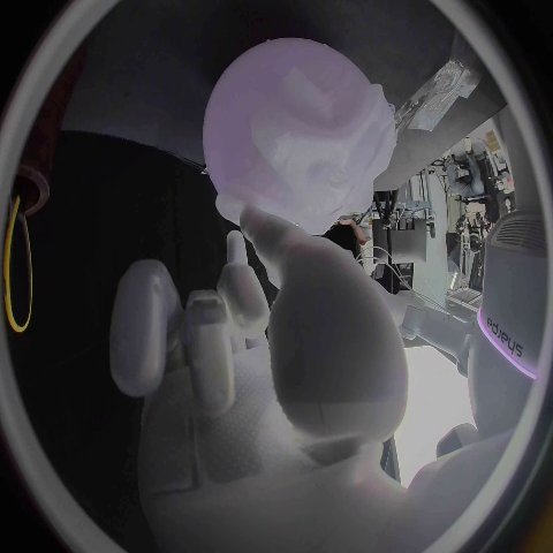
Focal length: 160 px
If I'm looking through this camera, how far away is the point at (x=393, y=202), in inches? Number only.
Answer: 24.9
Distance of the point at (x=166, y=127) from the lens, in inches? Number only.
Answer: 6.5
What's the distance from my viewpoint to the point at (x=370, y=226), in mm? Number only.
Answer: 1418
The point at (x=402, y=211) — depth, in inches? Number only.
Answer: 41.9
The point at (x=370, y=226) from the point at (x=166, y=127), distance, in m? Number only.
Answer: 1.754
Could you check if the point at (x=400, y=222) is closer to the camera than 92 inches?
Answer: yes
